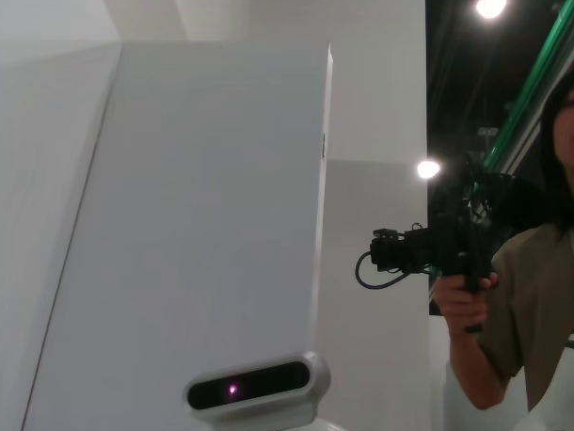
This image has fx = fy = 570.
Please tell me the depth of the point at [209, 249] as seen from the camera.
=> Roughly 90.2cm.
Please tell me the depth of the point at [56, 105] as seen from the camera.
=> Roughly 86.0cm.
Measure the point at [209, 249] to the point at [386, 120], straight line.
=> Roughly 151.5cm.
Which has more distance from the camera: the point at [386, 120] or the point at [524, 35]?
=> The point at [524, 35].
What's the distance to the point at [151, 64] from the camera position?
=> Roughly 106.1cm.
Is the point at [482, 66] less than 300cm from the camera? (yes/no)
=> No.
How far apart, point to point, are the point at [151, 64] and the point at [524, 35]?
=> Roughly 370.5cm.
